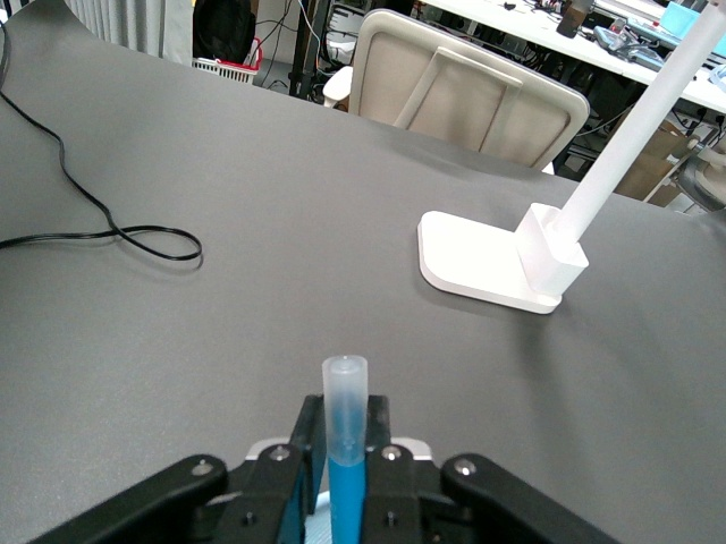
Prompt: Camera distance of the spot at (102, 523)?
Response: Roughly 9.1 centimetres.

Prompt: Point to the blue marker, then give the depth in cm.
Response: (346, 453), 14.6 centimetres

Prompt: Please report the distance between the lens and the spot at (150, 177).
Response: Looks like 45.6 centimetres.

